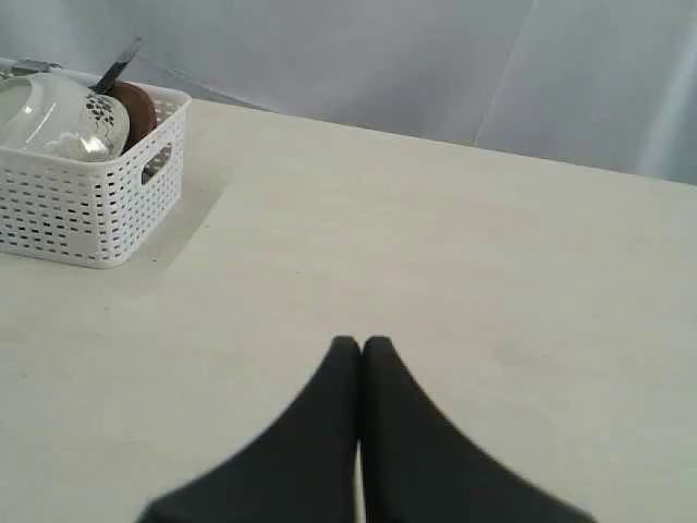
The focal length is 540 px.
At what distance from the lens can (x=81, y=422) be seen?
285 millimetres

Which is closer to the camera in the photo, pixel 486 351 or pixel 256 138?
pixel 486 351

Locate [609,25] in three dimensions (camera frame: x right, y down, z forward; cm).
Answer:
(32.6, -26.7, 67.4)

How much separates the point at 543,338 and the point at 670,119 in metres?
0.52

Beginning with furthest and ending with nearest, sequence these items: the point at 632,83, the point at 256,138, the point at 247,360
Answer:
the point at 632,83 → the point at 256,138 → the point at 247,360

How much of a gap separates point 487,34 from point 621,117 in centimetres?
22.4

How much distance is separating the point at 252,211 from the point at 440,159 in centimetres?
25.0

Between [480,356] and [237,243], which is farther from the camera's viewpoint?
[237,243]

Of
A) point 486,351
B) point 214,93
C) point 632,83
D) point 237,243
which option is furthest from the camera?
point 214,93

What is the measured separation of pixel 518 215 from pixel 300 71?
0.39m

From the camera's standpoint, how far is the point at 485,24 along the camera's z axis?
27.11 inches

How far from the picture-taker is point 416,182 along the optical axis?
1.853 feet

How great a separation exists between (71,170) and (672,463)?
1.327 feet

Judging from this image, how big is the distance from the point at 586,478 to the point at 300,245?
0.26 m

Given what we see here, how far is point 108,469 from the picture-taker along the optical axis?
267mm

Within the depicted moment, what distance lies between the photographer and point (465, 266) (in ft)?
1.48

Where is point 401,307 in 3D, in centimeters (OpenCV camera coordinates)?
(4.0, 5.0, 39.7)

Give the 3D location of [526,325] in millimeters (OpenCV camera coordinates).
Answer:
(133, 63, 400)

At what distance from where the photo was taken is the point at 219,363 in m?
0.33

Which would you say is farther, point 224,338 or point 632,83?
point 632,83

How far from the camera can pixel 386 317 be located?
0.39m

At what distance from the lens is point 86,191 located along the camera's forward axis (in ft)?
1.15

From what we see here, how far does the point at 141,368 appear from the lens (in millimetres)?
319
